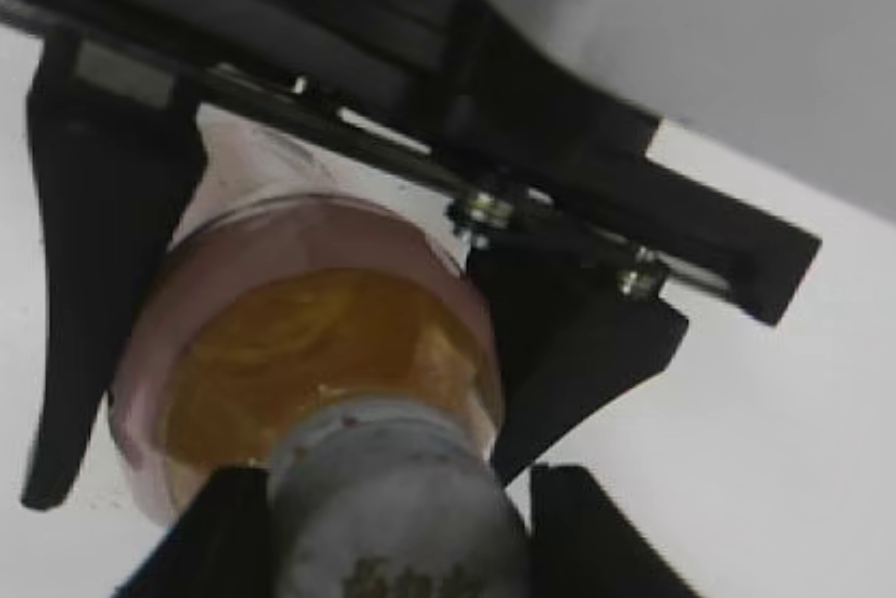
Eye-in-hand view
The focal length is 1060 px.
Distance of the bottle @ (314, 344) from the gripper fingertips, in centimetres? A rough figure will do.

The bottle @ (314, 344) lies roughly 3 cm from the fingertips.

